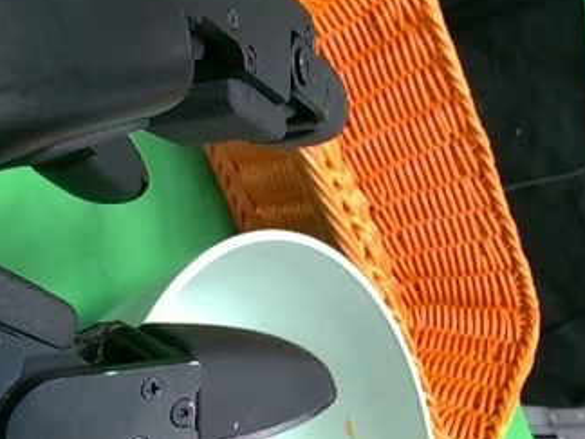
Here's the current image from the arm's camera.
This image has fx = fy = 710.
Need depth of pixel 410,4 from the camera. 46.2 cm
the depth at pixel 531,17? 85.4 cm
distance pixel 452,407 and pixel 410,4 24.9 cm
